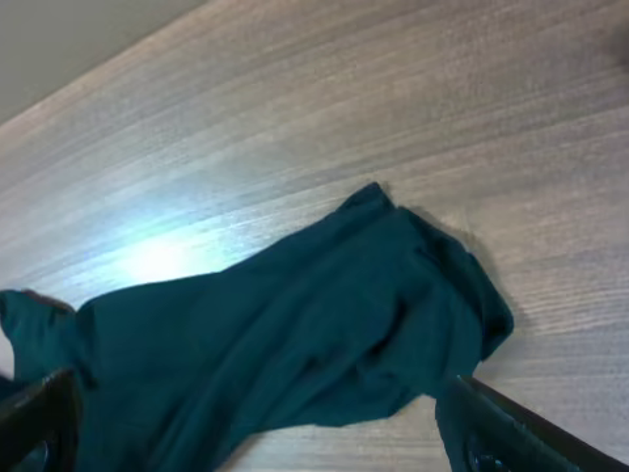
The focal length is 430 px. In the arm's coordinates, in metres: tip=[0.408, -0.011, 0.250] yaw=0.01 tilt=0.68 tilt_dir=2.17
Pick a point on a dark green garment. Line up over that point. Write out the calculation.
Dark green garment: at (303, 338)
Going straight down, the gripper lands at: (404, 319)
Error right in the image: about -0.080 m
Error up in the image: about -0.018 m
Image right, in the arm's axes = (cos(yaw), sin(yaw)) = (cos(0.01), sin(0.01)) = (1.000, 0.010)
Image up, in the arm's axes = (-sin(yaw), cos(yaw)) = (-0.010, 1.000)
Move = error right * image right + error up * image up = -0.080 * (1.000, 0.010) + (-0.018) * (-0.010, 1.000) = (-0.080, -0.019) m
Goal = tip + move = (0.408, -0.011) + (-0.080, -0.019) = (0.328, -0.030) m
Length of the move = sqrt((-0.080)^2 + (-0.019)^2) = 0.082 m
Lined up before the move (within 0.02 m)? 0.082 >= 0.02, so no
